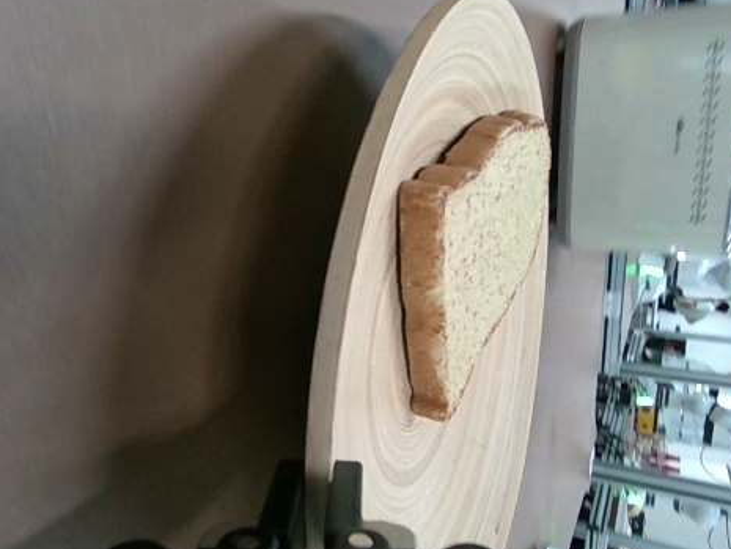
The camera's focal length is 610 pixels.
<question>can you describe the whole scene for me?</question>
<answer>a slice of bread sits on a light wooden plate on a brownish-grey table, with dark gripper fingers at the plate's edge. a pale appliance that looks like a toaster is next to it, and a busy, blurry room with equipment fills the background. the image is turned on its side.</answer>
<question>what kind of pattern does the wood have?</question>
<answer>it has curved, ring-like grain lines.</answer>
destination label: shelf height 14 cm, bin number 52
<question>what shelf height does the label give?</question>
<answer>the label gives a shelf height of 14 cm.</answer>
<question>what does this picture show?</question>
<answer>it shows a gripper at the edge of a wooden plate with a slice of bread on it, on a table in a cluttered room.</answer>
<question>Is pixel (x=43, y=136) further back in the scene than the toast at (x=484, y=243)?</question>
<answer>Nope.</answer>
